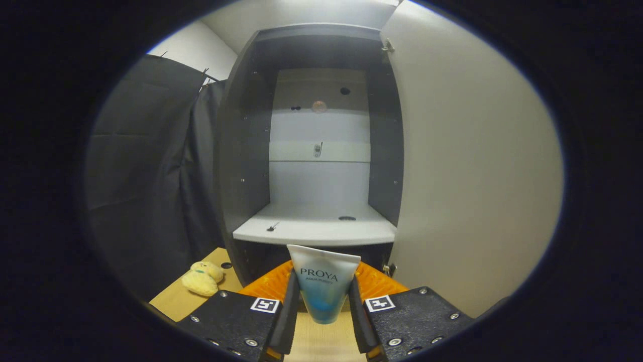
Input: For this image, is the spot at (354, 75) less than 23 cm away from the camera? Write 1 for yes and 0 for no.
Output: 0
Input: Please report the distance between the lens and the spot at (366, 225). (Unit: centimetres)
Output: Approximately 35.4 cm.
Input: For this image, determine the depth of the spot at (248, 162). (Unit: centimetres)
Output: Estimated at 37.0 cm.
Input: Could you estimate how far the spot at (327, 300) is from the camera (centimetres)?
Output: Maybe 10.7 cm.
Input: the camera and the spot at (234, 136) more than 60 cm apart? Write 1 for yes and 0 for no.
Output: 0
